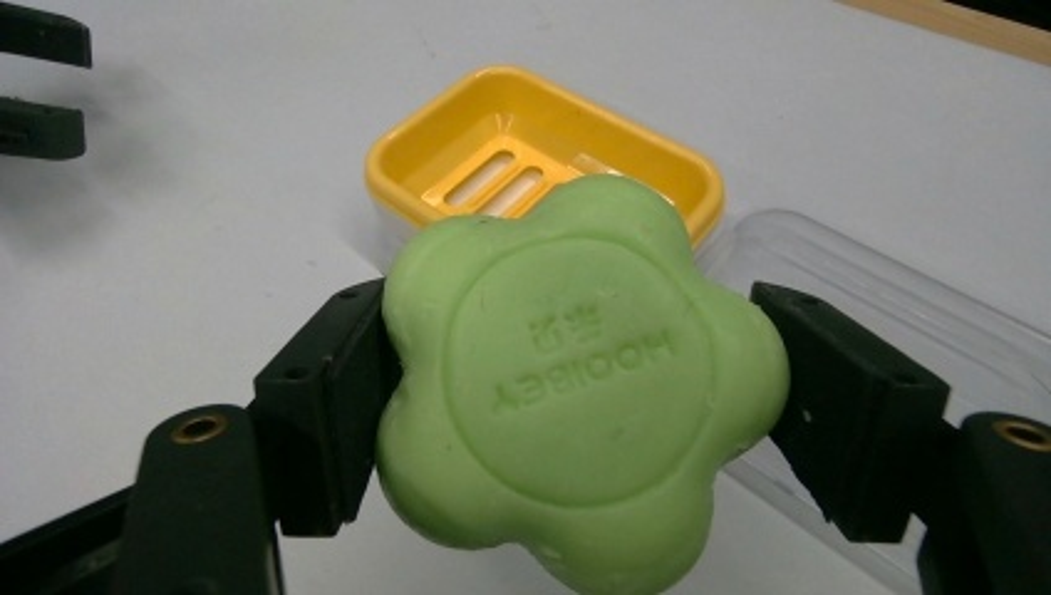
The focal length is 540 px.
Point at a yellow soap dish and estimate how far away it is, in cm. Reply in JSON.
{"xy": [504, 137], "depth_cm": 26.1}
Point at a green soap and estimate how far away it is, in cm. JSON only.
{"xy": [596, 378], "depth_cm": 6.9}
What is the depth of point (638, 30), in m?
0.322
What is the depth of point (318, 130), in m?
0.286
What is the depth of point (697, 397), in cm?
6.9
